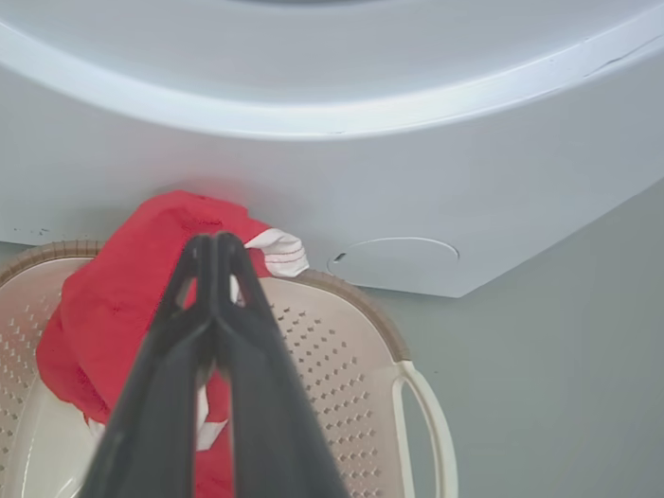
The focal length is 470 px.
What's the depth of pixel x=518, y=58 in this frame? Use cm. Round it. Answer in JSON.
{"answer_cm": 27}
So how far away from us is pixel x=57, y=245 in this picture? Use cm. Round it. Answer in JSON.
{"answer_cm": 29}
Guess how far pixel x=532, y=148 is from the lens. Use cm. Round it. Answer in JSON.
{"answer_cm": 31}
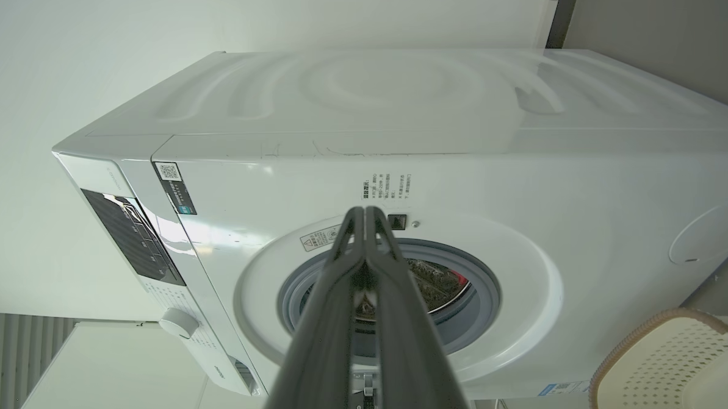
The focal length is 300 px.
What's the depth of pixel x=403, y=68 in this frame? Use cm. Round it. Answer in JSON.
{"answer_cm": 54}
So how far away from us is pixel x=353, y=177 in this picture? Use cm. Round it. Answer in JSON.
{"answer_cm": 29}
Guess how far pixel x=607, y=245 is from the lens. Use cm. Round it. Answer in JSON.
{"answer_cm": 36}
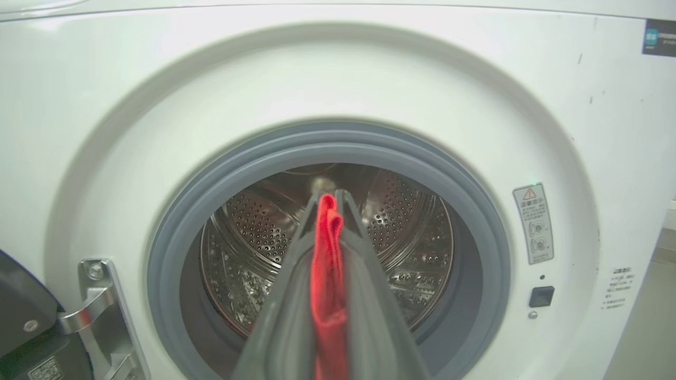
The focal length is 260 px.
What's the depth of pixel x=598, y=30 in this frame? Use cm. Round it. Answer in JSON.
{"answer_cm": 17}
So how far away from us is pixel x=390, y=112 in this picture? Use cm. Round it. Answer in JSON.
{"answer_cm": 20}
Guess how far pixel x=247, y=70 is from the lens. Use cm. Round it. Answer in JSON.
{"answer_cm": 18}
